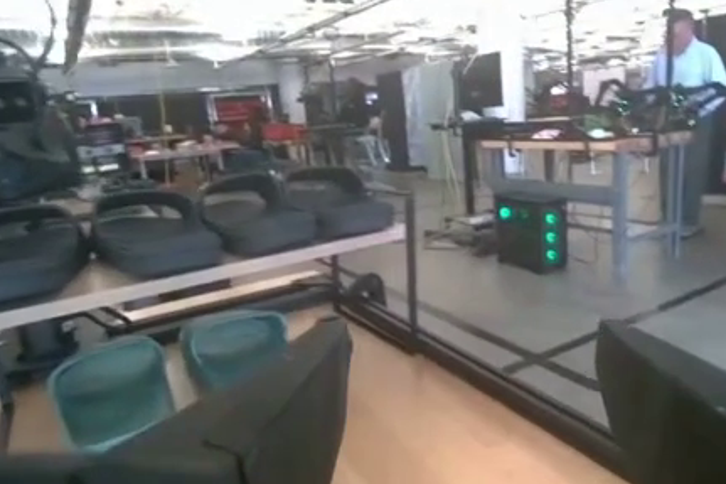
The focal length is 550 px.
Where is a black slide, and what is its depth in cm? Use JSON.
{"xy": [152, 245], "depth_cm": 47.3}
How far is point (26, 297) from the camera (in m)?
0.42
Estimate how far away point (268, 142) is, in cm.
460.5
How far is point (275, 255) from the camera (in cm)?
50.4
